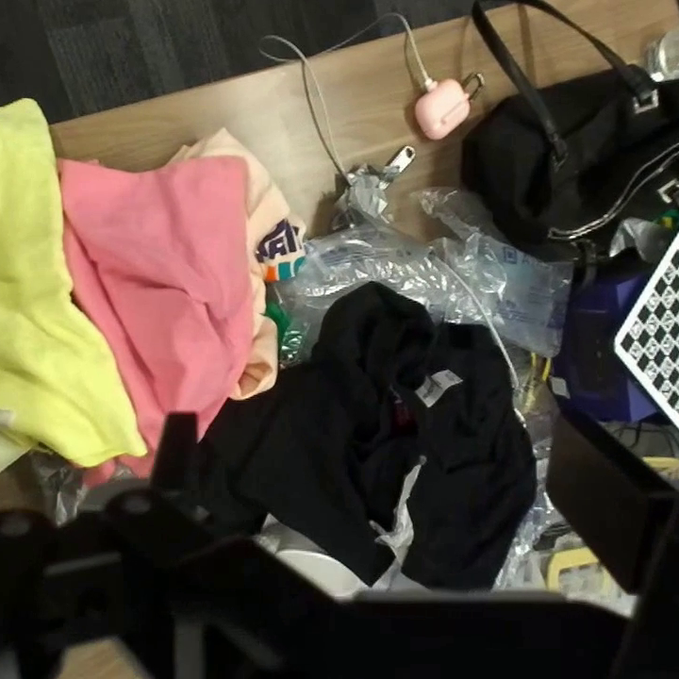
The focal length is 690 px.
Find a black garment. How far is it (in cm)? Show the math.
Location: (356, 425)
Endpoints: (332, 557), (430, 316)
Size in the image = sqrt((430 - 332)^2 + (557 - 316)^2) = 260 px
Physical size: about 25.0 cm
Distance = focal length * physical size / size in the image = 690 * 25.0 / 260 = 66.3 cm
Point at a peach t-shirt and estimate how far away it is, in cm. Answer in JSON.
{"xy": [258, 188], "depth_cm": 65.4}
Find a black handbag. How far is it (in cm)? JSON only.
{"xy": [621, 150], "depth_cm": 81.4}
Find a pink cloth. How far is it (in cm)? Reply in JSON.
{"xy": [170, 273], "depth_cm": 57.3}
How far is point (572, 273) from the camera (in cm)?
82.7
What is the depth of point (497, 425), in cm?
75.4
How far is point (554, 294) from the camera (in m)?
0.78
